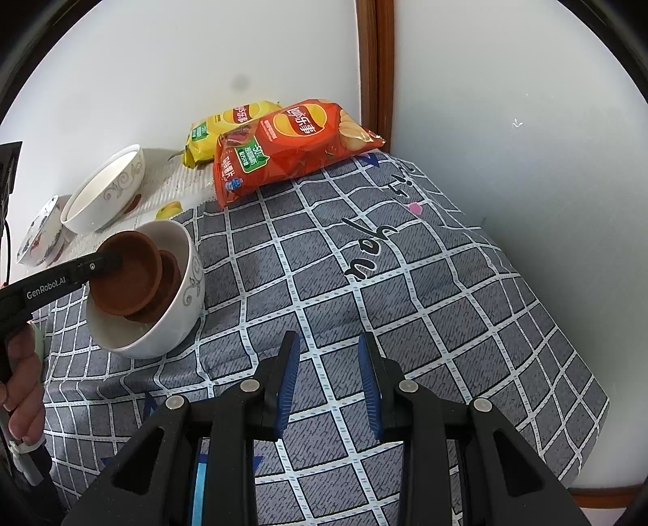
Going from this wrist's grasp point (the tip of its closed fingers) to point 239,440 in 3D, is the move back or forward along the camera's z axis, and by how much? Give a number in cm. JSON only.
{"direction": "back", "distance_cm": 7.7}

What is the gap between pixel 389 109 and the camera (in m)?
0.416

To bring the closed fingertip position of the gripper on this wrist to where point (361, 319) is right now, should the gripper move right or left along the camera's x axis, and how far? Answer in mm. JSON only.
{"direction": "right", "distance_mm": 23}

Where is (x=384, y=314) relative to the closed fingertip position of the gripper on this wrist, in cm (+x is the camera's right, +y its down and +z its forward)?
(4.0, -0.8, 5.3)

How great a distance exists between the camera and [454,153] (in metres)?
0.322

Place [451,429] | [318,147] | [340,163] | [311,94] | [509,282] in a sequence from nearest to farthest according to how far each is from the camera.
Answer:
[451,429] < [509,282] < [318,147] < [340,163] < [311,94]

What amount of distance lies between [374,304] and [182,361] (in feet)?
0.507

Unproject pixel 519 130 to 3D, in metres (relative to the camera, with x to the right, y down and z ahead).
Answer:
(0.223, -0.171, 0.191)

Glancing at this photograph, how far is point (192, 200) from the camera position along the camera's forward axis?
0.898ft

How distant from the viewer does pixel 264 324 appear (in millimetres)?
168

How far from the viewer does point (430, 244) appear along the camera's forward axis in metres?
0.196

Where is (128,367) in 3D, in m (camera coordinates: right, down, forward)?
(-0.187, 0.085, 0.164)

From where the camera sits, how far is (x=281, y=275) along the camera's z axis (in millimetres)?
205

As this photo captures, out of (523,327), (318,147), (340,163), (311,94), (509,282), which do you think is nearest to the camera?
(523,327)

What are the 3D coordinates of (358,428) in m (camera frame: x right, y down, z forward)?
(0.019, 0.098, 0.138)

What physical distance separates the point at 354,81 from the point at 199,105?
0.313 meters

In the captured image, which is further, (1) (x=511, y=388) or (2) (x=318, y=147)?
(2) (x=318, y=147)

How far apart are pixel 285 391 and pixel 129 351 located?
0.411 feet

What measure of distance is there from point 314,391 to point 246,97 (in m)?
0.484

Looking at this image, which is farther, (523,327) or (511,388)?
(523,327)

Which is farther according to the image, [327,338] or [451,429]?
[327,338]

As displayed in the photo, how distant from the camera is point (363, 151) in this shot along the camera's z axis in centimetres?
27.1

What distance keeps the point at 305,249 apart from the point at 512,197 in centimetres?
27.4

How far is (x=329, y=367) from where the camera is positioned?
16.2 cm

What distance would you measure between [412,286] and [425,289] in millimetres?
12

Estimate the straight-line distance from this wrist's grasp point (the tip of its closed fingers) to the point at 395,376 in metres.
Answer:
0.051

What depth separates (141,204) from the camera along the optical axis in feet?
0.984
